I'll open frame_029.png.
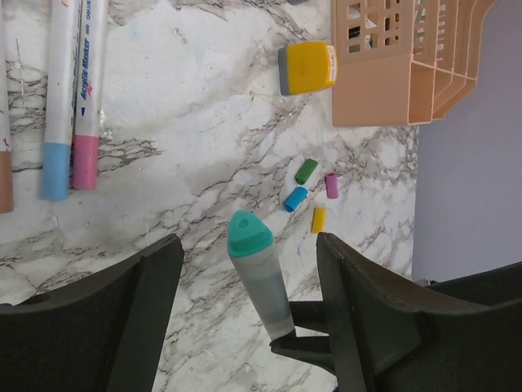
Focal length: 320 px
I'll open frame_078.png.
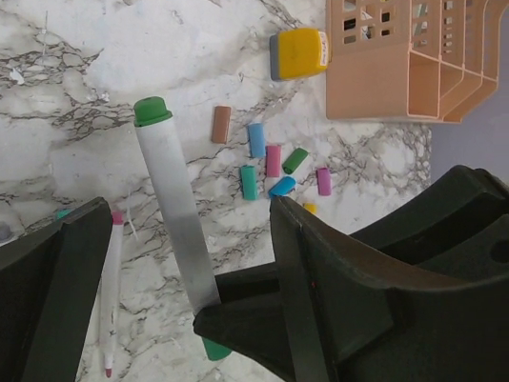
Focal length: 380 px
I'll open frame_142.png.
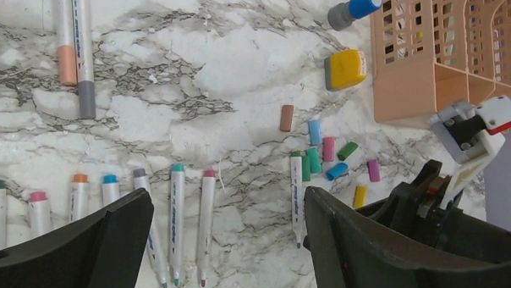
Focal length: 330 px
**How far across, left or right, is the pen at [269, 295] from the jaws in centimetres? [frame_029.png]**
Right 0.8 centimeters.

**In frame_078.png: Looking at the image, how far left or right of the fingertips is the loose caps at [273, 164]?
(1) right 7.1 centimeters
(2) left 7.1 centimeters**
(1)

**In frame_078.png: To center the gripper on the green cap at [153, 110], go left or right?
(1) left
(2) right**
(1)

